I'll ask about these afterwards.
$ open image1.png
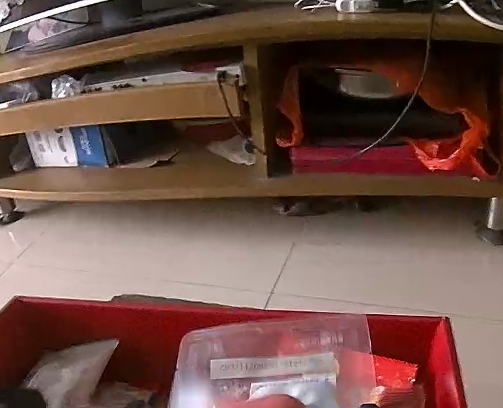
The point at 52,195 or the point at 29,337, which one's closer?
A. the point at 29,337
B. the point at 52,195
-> A
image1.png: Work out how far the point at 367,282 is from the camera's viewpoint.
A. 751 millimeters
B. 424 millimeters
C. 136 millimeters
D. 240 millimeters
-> A
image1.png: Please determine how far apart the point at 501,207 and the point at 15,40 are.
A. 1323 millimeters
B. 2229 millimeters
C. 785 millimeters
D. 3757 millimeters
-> A
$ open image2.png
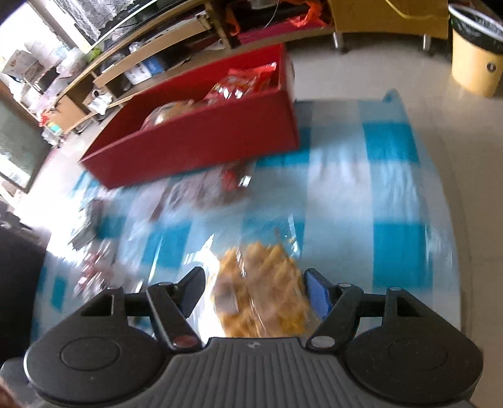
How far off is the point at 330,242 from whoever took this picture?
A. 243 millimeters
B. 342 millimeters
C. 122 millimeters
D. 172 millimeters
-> D
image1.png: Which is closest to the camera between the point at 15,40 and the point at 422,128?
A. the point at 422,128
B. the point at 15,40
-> A
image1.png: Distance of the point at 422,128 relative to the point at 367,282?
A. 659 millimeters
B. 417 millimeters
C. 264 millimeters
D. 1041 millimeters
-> C
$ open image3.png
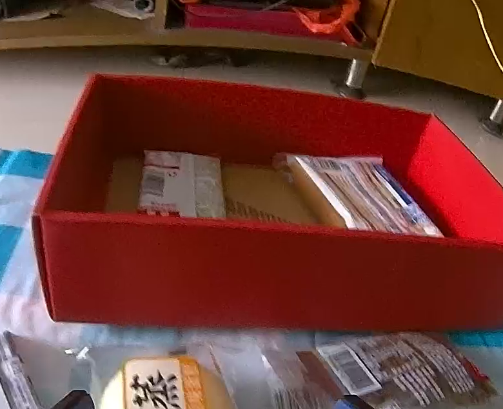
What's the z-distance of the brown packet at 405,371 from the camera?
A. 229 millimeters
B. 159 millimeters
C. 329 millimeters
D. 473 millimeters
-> A
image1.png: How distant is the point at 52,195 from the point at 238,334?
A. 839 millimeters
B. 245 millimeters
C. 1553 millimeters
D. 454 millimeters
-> A
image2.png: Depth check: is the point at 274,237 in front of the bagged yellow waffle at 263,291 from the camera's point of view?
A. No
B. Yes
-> A
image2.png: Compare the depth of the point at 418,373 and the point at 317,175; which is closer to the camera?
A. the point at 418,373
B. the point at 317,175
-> A
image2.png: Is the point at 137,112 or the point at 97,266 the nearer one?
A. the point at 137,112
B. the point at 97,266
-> B
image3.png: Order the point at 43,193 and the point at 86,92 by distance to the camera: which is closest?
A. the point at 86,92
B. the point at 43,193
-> B
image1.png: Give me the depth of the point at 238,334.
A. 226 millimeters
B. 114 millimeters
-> A
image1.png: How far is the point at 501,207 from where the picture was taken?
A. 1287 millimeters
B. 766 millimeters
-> B
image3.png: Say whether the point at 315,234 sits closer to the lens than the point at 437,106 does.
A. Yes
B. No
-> A
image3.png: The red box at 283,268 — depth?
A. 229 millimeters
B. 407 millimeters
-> A
